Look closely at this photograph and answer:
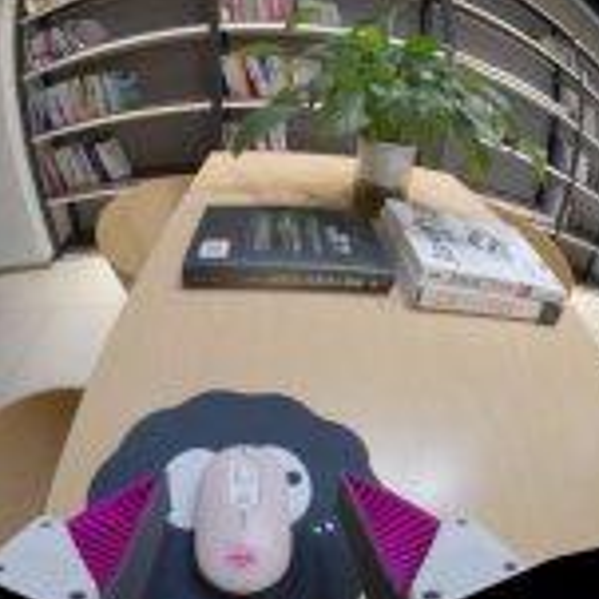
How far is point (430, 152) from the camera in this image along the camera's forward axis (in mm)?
402

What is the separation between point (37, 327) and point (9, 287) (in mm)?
610

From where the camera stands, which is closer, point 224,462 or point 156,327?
point 224,462

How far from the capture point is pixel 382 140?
51.4 centimetres

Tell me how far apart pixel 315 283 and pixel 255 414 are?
180 millimetres

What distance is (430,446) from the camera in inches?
10.12

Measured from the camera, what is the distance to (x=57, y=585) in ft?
0.152

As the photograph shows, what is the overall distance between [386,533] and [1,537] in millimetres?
396

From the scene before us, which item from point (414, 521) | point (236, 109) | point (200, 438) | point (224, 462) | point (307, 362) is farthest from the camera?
point (236, 109)

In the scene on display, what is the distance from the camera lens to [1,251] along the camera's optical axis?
1.638 metres

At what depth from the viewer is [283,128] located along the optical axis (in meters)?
1.668

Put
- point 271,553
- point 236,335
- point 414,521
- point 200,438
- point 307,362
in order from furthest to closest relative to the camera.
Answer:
point 236,335 > point 307,362 > point 200,438 > point 271,553 > point 414,521

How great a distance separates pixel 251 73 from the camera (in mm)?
1447

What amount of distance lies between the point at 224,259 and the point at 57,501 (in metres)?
0.304

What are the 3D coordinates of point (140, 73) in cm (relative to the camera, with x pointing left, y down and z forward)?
(81.7, -133.7, 150.3)

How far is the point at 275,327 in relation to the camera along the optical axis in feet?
1.158

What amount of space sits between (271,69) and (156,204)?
117.3 centimetres

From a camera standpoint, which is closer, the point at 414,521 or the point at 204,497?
the point at 414,521

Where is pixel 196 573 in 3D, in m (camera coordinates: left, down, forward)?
(0.059, 0.172, 0.162)

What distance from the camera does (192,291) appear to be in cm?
39.0

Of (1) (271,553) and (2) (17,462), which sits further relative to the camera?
(2) (17,462)

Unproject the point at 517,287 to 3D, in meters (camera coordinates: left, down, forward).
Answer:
(-0.290, -0.026, 0.390)

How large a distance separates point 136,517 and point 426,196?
796 millimetres
